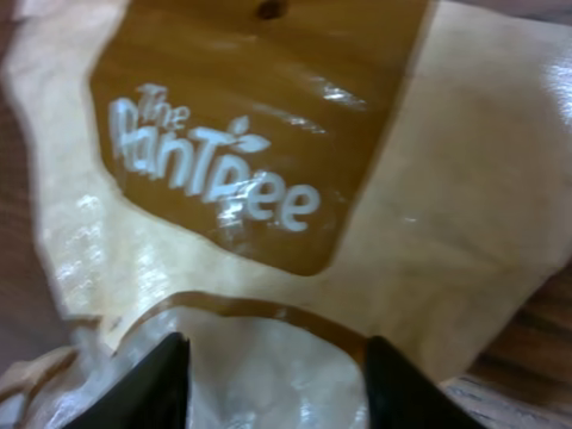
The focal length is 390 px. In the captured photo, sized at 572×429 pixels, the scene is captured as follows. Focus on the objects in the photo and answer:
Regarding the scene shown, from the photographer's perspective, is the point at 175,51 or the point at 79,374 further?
the point at 79,374

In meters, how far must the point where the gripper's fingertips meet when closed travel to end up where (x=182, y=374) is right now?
0.025

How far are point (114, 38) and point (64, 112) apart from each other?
2.3cm

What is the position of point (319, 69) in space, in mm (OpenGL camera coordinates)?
(7, 28, -76)

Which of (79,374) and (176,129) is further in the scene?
(79,374)

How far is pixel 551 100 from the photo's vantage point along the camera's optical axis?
78 mm

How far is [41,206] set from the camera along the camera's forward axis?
108 millimetres

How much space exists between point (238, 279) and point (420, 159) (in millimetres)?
49

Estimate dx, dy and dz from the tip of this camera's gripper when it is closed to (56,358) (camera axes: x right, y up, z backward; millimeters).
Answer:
(-84, -18, -46)

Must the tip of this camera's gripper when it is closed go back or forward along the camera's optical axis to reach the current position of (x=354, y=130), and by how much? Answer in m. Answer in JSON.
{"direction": "back", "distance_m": 0.019}

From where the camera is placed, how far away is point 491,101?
8.3cm

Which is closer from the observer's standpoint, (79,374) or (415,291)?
(415,291)

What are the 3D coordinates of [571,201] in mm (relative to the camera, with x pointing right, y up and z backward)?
(59, 3, -79)

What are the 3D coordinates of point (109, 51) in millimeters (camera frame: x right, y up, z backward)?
(-39, 36, -84)

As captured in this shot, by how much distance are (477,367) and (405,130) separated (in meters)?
0.060

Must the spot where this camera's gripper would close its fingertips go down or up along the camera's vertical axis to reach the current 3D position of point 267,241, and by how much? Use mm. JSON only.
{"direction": "up", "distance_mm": 29}

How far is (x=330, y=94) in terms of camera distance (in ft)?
0.247

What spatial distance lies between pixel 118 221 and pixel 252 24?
0.054 m

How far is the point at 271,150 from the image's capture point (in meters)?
0.073

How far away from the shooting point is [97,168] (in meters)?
0.091

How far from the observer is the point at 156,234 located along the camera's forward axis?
8.5 cm

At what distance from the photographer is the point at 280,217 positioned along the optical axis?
0.076 m

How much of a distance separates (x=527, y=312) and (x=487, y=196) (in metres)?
0.028

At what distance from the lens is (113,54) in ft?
0.275
